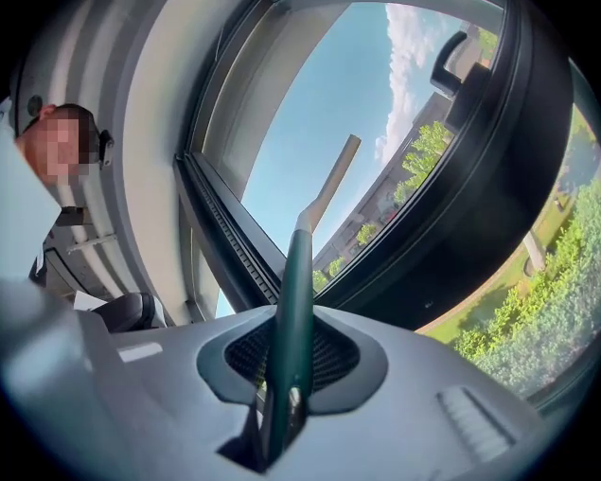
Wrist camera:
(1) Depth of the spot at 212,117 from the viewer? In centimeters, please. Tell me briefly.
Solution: 43.9 centimetres, roughly.
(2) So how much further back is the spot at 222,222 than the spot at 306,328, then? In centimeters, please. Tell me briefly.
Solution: Around 22.8 centimetres deeper.
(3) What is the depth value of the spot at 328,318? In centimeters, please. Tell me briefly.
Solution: That's 8.2 centimetres.
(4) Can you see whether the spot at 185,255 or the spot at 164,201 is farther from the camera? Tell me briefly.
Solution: The farther one is the spot at 185,255.
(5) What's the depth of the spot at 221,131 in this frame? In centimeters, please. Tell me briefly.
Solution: 48.9 centimetres.
